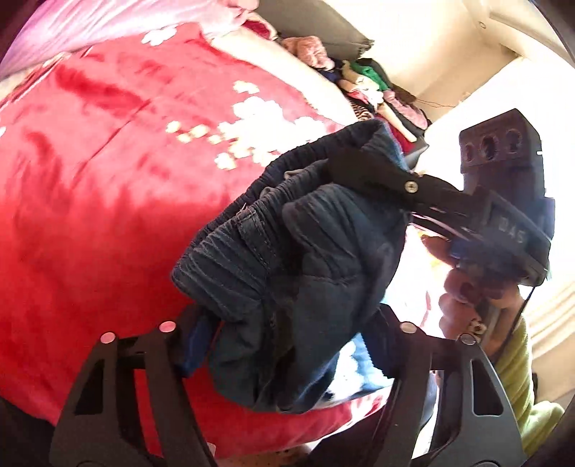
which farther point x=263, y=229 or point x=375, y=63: Point x=375, y=63.
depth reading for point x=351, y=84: 146.2 cm.
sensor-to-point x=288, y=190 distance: 9.5 cm.
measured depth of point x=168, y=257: 14.4 cm.
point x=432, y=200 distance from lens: 7.9 cm.
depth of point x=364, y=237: 8.1 cm.
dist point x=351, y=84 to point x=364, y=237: 188.1 cm.
